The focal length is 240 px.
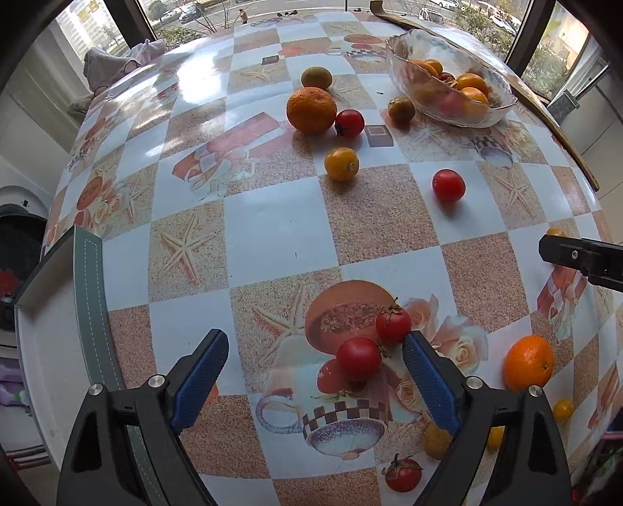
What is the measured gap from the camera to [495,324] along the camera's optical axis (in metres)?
0.121

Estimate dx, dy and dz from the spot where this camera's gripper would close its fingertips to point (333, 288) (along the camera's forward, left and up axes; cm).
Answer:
(0.4, -1.1, 2.2)

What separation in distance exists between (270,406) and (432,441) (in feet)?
0.311

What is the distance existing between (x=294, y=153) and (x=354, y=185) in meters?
0.050

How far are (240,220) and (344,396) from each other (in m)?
0.124

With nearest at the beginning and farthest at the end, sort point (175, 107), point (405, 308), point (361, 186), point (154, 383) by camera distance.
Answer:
1. point (154, 383)
2. point (405, 308)
3. point (361, 186)
4. point (175, 107)

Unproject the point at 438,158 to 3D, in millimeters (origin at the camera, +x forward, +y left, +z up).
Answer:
(153, -96, 83)

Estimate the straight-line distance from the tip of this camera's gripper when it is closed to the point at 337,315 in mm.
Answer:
15

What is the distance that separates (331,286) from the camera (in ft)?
0.442

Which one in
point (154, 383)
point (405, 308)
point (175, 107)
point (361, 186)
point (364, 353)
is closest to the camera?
point (154, 383)

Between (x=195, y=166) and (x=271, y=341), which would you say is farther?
(x=195, y=166)

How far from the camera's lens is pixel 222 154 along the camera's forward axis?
16.4cm

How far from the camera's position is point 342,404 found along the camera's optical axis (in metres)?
0.118

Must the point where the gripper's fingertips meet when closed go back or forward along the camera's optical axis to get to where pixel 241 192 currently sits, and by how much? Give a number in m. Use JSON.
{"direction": "forward", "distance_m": 0.024}

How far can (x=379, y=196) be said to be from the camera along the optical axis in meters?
0.147

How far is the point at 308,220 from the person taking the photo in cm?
14.6

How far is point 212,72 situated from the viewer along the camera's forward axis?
0.672ft

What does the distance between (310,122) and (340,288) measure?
0.374ft

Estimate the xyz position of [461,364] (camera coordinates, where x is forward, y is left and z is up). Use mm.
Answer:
(117, -90, -60)

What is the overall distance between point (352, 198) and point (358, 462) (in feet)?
0.547

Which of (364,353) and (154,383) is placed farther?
(364,353)

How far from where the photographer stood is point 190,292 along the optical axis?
13.9 cm

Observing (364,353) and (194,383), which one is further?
(364,353)

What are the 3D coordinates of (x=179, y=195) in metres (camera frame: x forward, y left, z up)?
(0.158, 0.103, 0.054)

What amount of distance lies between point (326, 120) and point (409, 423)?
0.203m

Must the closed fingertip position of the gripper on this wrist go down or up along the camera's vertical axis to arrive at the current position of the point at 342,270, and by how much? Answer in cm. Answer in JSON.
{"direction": "up", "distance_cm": 3.2}

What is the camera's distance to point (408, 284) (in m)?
0.132
